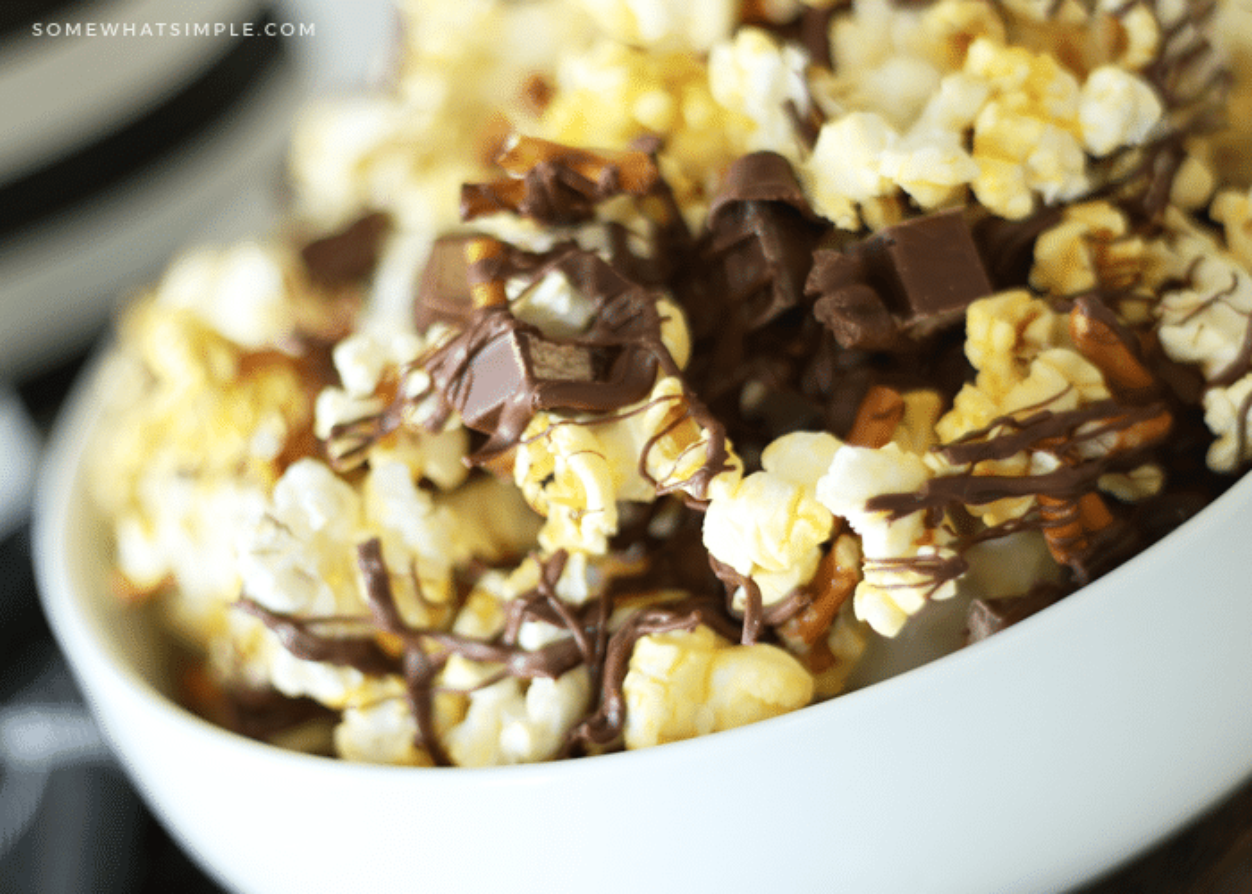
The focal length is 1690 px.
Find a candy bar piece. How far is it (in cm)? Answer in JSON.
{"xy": [898, 281], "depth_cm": 27.7}
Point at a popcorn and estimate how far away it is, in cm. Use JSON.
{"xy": [886, 537], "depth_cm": 25.6}
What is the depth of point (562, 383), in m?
0.27
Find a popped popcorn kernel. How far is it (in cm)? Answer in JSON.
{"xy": [707, 685], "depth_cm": 27.3}
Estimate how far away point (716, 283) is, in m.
0.30
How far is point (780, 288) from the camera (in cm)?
28.4
